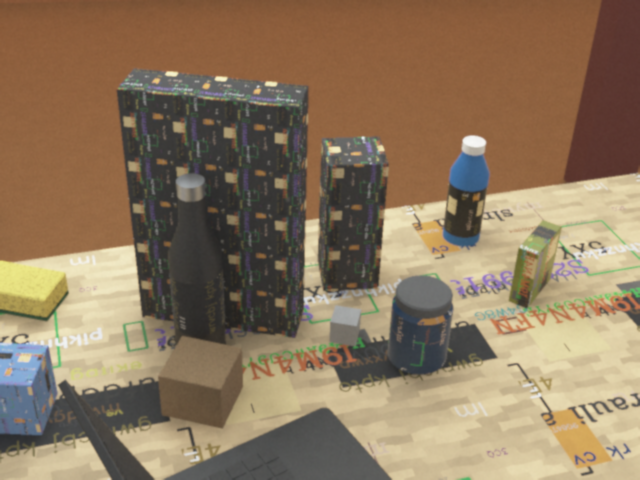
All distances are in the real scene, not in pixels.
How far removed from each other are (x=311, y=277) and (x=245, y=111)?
1.086 feet

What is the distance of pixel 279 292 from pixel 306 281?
13.5 centimetres

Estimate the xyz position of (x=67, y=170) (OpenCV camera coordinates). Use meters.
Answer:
(-0.843, -0.232, 2.988)

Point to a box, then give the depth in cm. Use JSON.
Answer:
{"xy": [534, 263], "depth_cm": 111.3}

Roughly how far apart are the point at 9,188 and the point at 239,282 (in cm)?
205.1

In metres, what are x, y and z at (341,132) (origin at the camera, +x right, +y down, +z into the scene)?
(0.078, -0.392, 3.261)

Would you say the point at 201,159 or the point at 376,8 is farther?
the point at 376,8

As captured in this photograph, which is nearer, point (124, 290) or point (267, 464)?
point (267, 464)

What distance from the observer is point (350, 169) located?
106.9 cm

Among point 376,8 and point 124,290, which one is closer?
point 124,290

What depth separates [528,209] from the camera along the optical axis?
4.425 feet

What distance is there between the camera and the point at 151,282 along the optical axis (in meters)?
1.083

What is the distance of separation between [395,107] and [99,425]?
2.802 m

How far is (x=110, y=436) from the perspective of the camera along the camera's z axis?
2.559 feet

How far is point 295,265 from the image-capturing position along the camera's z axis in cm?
103.0

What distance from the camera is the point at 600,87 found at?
2739mm

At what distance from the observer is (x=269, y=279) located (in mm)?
1049

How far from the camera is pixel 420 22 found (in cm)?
416.8
